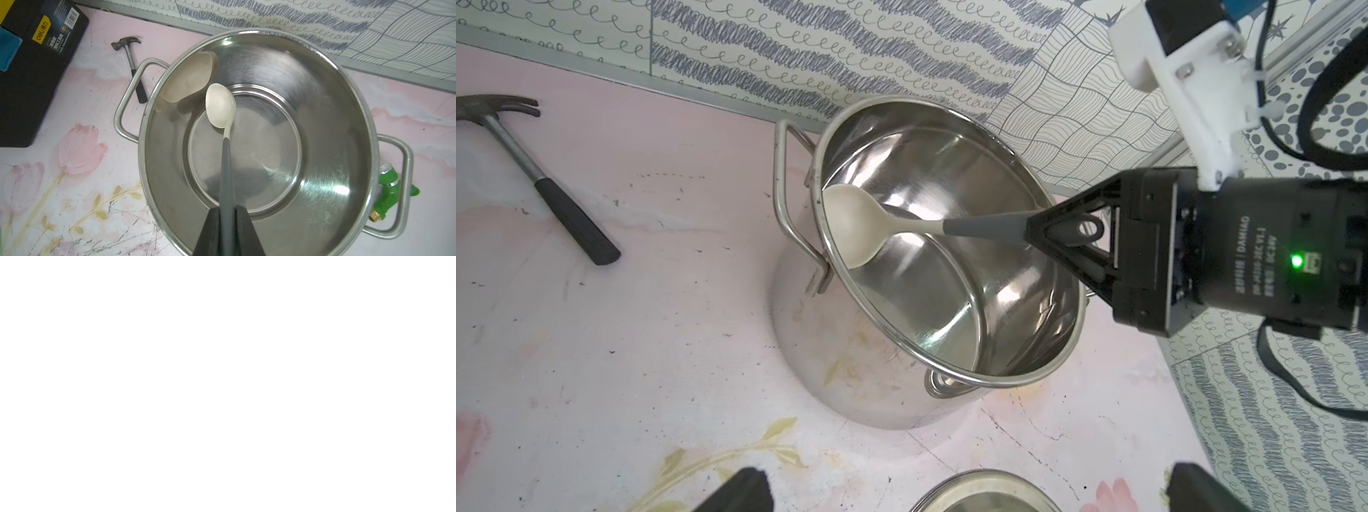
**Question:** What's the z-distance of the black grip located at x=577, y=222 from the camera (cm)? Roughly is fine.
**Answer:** 33

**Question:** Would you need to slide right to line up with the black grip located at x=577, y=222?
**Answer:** No.

